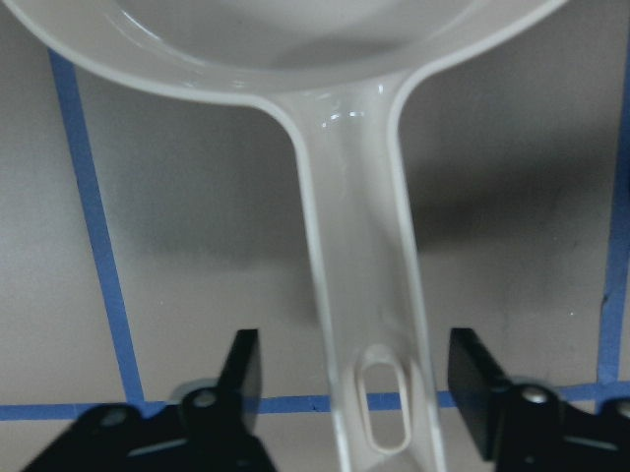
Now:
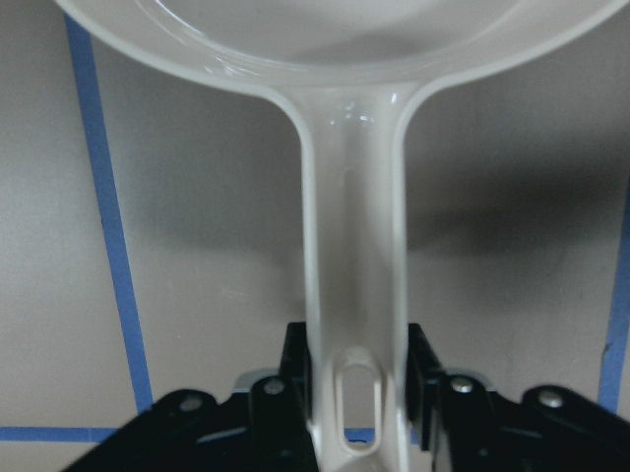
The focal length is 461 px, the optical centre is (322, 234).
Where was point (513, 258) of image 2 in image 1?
[504, 206]
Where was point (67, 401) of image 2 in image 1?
[50, 376]
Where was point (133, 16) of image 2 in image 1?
out of view
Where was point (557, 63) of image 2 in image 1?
out of view
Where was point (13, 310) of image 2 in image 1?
out of view
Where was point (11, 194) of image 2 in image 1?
out of view
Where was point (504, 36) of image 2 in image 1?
out of view
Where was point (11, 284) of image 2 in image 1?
out of view
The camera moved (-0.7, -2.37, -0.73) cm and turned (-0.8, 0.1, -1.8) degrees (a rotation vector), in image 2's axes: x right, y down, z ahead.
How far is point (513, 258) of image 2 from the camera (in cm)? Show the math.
Match in image 1: (504, 206)
Lens distortion: small
With the camera's turn undone = (504, 206) rotated by (0.8, -0.1, 1.8) degrees = (504, 205)
Parallax in y = 205 − 258 = -53 px
Pixels from centre = 205 − 234 = -29 px
Depth = (focal length × move down − pixels from centre × move ahead) ÷ parallax = (461 × (-2.37) − (-29) × (-0.73)) ÷ (-53) = (-1092.57 − 21.17) ÷ (-53) = -1113.74 ÷ (-53) = 21.0 cm
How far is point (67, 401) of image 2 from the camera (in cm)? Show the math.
Match in image 1: (50, 376)
Lens distortion: small
With the camera's turn undone = (50, 376) rotated by (0.8, -0.1, 1.8) degrees = (46, 361)
Parallax in y = 361 − 401 = -40 px
Pixels from centre = 361 − 234 = 127 px
Depth = (focal length × move down − pixels from centre × move ahead) ÷ parallax = (461 × (-2.37) − 127 × (-0.73)) ÷ (-40) = (-1092.57 − (-92.71)) ÷ (-40) = -999.86 ÷ (-40) = 25.0 cm
